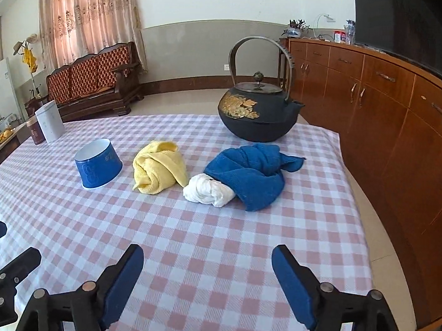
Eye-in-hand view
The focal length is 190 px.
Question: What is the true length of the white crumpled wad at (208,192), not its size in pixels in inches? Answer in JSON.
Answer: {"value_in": 2.0}

